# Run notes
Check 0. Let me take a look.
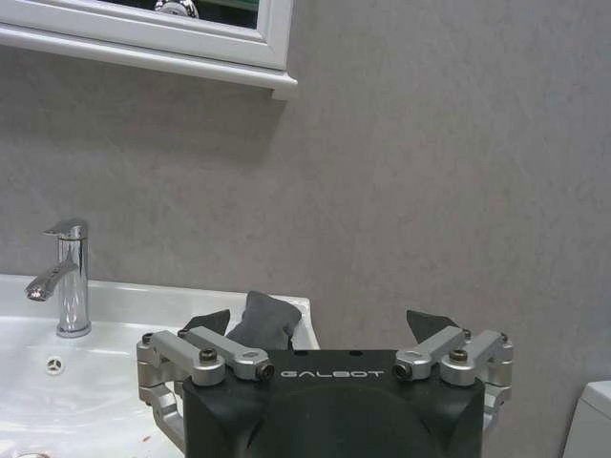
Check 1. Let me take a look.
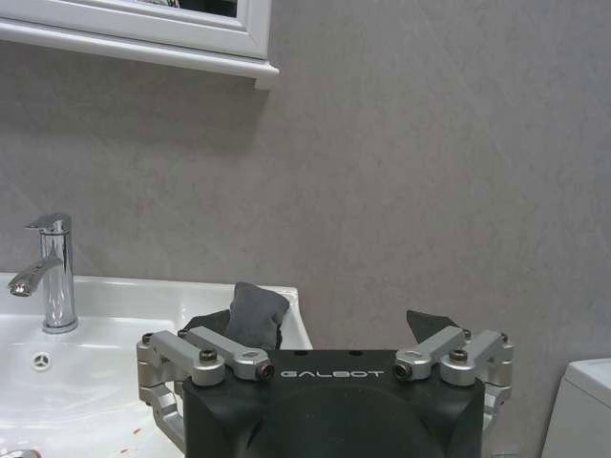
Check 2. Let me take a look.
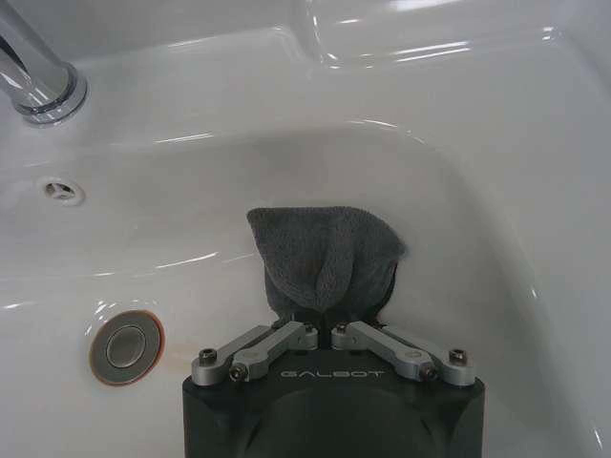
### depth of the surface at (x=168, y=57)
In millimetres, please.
228 millimetres

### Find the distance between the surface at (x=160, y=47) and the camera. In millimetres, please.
229 millimetres

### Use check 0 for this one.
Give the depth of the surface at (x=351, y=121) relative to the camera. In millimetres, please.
636 millimetres

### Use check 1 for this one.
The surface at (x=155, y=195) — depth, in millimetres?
629 millimetres

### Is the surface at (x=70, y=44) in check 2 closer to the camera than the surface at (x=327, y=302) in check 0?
yes

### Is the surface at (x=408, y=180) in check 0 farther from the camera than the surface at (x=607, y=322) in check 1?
no

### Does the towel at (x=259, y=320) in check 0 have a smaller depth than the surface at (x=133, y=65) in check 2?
no

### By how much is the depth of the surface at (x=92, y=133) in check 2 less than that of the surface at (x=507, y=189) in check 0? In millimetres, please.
468 millimetres

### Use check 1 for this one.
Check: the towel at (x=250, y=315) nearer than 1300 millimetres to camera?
yes

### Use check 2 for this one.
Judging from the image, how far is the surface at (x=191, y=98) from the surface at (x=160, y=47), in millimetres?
42 millimetres

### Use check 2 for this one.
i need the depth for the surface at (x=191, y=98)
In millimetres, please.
221 millimetres

